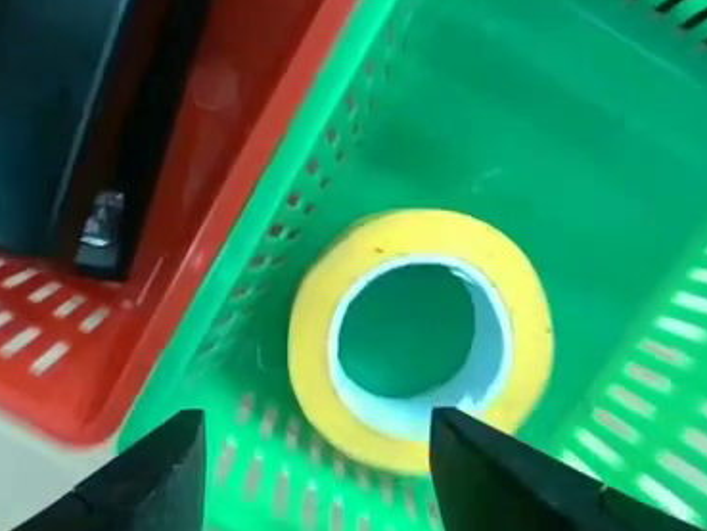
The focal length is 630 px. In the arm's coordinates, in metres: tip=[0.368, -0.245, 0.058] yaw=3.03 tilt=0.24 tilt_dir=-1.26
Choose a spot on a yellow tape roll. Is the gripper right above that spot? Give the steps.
Yellow tape roll: at (374, 424)
Going straight down, the gripper lands at: (328, 387)
Offset right in the picture ≈ 0.011 m
Offset up in the picture ≈ -0.010 m
Picture right, in the arm's axes = (cos(yaw), sin(yaw)) = (cos(3.03), sin(3.03)) = (-0.994, 0.111)
Picture up, in the arm's axes = (-sin(yaw), cos(yaw)) = (-0.111, -0.994)
Move = offset right × picture right + offset up × picture up = 0.011 × (-0.994, 0.111) + (-0.010) × (-0.111, -0.994) = (-0.010, 0.011) m
Goal = tip + move = (0.368, -0.245) + (-0.010, 0.011) = (0.358, -0.234) m
Distance to move = √((-0.010)² + 0.011²) = 0.015 m
Lined up (within 0.02 m)? 0.015 < 0.02, so yes
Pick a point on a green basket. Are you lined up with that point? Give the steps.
Green basket: at (625, 115)
Going straight down, the gripper lands at: (328, 387)
Offset right in the picture ≈ 0.073 m
Offset up in the picture ≈ 0.065 m
Picture right, in the arm's axes = (cos(yaw), sin(yaw)) = (cos(3.03), sin(3.03)) = (-0.994, 0.111)
Picture up, in the arm's axes = (-sin(yaw), cos(yaw)) = (-0.111, -0.994)
Move = offset right × picture right + offset up × picture up = 0.073 × (-0.994, 0.111) + 0.065 × (-0.111, -0.994) = (-0.080, -0.057) m
Goal = tip + move = (0.368, -0.245) + (-0.080, -0.057) = (0.288, -0.302) m
Distance to move = √((-0.080)² + (-0.057)²) = 0.098 m
Lined up (within 0.02 m)? 0.098 ≥ 0.02, so no
